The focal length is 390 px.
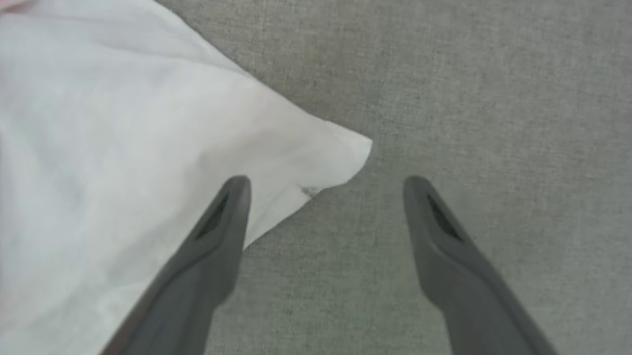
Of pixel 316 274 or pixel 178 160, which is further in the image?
pixel 316 274

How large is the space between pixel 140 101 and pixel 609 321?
223 millimetres

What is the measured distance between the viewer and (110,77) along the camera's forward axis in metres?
0.116

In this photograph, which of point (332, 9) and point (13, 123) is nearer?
point (13, 123)

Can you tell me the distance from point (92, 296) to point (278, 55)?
0.101 meters

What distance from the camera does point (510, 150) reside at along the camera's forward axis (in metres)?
0.160

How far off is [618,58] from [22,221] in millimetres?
242

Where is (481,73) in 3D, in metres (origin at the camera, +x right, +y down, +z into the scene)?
(0.068, -0.043, 0.155)

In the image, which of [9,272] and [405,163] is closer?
[9,272]

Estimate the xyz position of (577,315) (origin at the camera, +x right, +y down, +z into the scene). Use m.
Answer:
(0.121, 0.064, 0.175)

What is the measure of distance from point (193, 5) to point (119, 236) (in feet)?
0.271

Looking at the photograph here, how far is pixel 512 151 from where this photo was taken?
16.1cm

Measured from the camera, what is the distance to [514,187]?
162mm

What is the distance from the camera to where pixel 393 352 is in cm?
15.9

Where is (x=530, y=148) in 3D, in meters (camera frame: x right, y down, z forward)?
(0.091, -0.013, 0.162)

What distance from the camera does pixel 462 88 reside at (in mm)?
154

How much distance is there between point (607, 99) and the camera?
0.168 meters

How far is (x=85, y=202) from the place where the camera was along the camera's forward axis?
0.118m

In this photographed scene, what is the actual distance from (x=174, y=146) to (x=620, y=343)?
8.72 inches

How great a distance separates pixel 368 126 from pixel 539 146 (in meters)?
0.077

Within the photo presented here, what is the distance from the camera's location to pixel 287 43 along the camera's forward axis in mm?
141
